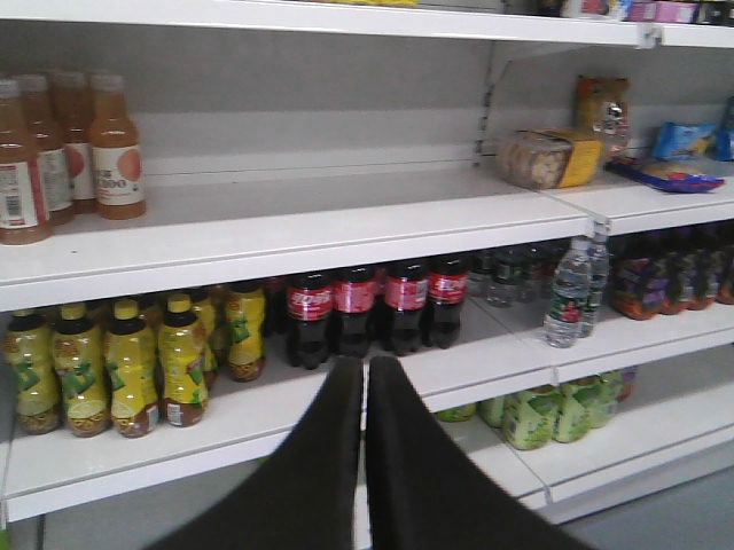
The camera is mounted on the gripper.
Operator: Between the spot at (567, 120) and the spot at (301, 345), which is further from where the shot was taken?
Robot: The spot at (567, 120)
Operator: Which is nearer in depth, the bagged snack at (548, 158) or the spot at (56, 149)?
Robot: The spot at (56, 149)
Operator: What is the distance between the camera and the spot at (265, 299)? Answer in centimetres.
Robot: About 94.3 cm
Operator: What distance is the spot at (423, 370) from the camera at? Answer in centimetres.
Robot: About 102.9 cm
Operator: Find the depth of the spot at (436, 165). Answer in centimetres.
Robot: About 118.4 cm
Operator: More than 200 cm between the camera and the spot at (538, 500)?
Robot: Nope
